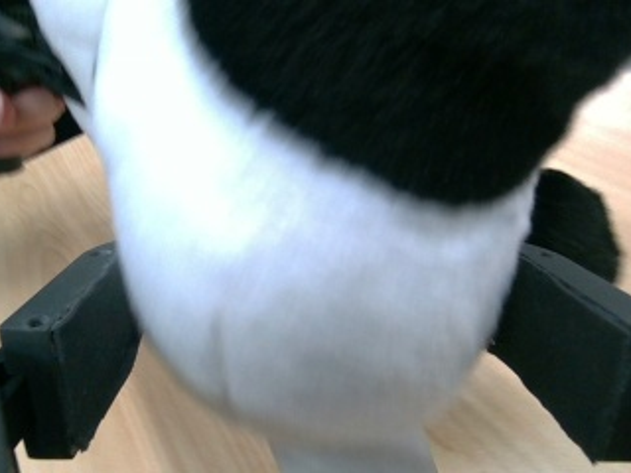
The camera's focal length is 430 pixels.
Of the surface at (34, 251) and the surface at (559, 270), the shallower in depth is the surface at (559, 270).
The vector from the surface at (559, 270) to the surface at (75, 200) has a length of 390 mm.
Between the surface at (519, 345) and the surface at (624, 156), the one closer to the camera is the surface at (519, 345).
